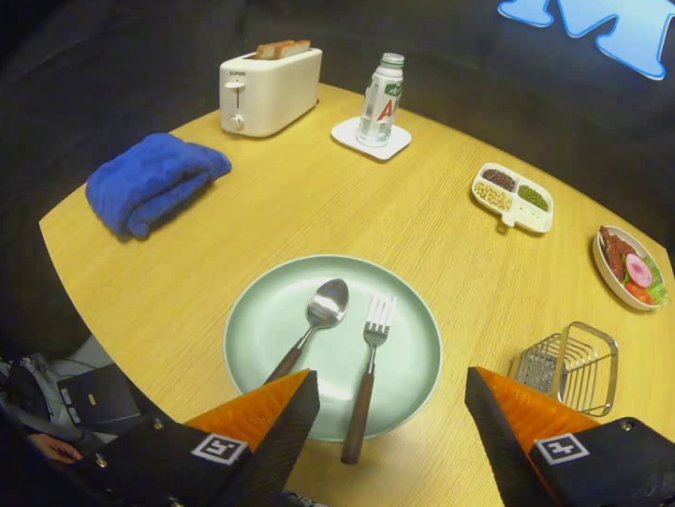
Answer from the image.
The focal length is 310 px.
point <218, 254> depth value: 36.3 cm.
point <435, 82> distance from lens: 53.4 cm.
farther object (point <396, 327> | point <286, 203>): Point <286, 203>.
